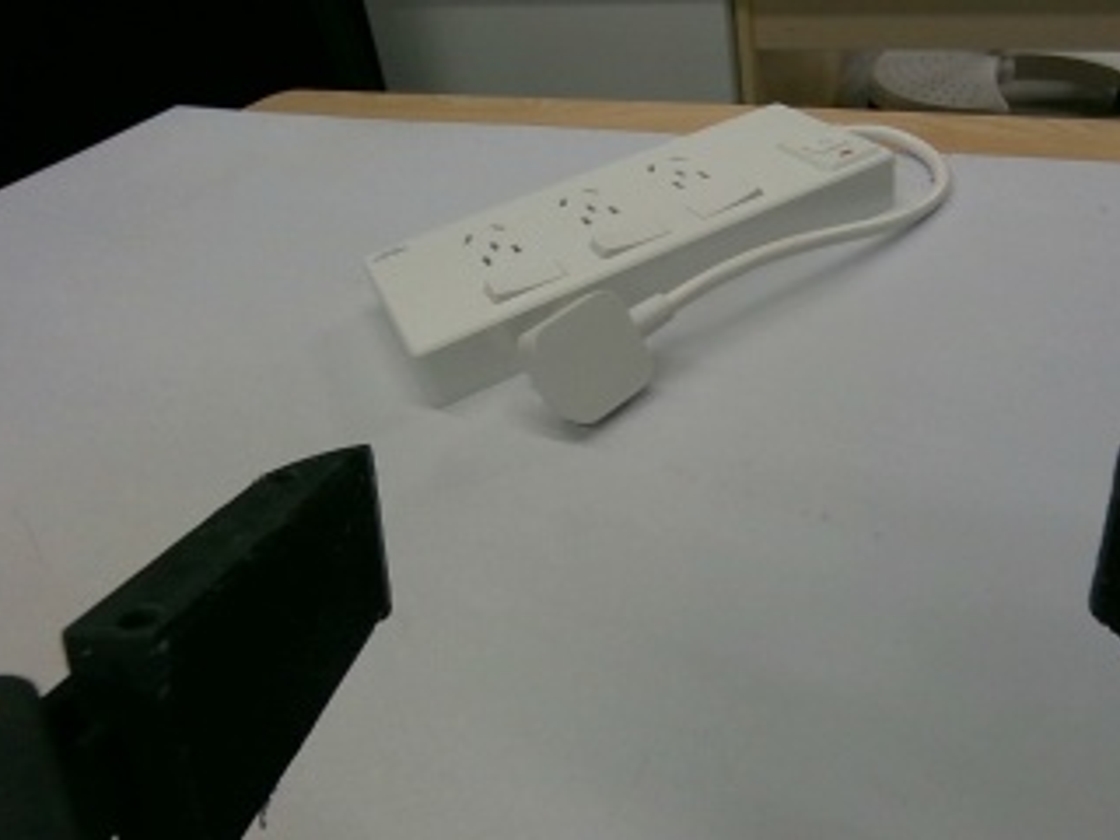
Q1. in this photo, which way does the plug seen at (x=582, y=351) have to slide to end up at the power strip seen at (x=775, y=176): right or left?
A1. right

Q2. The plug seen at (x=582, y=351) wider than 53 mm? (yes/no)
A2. No

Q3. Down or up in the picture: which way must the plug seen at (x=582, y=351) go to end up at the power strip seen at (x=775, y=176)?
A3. up

